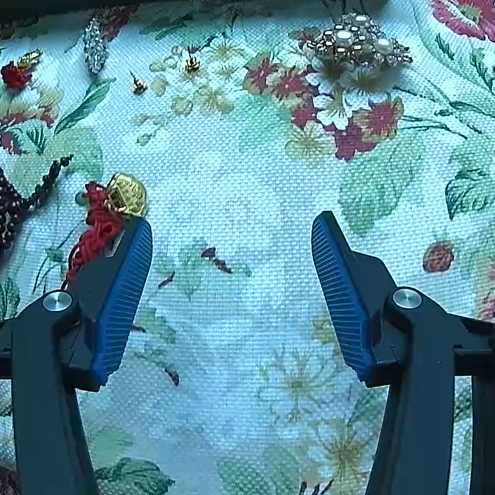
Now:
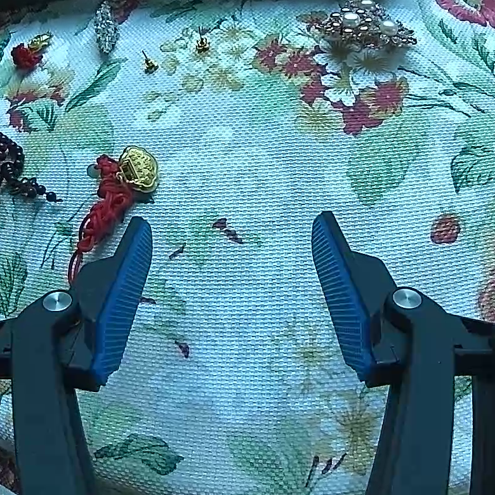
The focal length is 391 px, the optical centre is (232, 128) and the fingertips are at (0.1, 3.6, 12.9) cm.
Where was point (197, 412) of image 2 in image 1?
[188, 438]
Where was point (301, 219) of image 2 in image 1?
[291, 249]
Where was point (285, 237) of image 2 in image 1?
[275, 267]
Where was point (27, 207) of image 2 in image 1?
[18, 231]
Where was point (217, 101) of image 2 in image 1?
[207, 125]
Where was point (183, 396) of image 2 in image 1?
[174, 423]
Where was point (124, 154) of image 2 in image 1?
[112, 181]
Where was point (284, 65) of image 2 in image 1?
[275, 86]
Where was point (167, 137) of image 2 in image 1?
[155, 163]
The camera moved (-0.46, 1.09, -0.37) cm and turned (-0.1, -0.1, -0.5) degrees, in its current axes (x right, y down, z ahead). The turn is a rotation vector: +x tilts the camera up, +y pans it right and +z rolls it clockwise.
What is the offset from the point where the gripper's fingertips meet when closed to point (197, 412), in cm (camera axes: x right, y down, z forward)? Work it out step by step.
Match in image 1: (188, 438)
Lens distortion: too large to triangulate
Depth by eye ~ 11.2 cm
Right of the camera ~ -1.2 cm
Down from the camera ~ 10.1 cm
Offset = (right, down, depth) - fingertips = (-1.2, 10.1, 11.2) - (0.1, 3.6, 12.9) = (-1.3, 6.5, -1.7) cm
Is that point where the fingertips would close? no
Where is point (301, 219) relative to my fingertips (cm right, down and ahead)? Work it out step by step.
Match in image 1: (291, 249)
Lens distortion: too large to triangulate
Depth by eye ~ 14.9 cm
Right of the camera = (x - centre x) * depth / focal length = (301 - 232) * 14.9 / 391 = 2.6 cm
Down from the camera = (y - centre y) * depth / focal length = (219 - 128) * 14.9 / 391 = 3.5 cm
Offset = (right, down, depth) - fingertips = (2.6, 3.5, 14.9) - (0.1, 3.6, 12.9) = (2.5, -0.1, 2.0) cm
Is that point where the fingertips would close? no
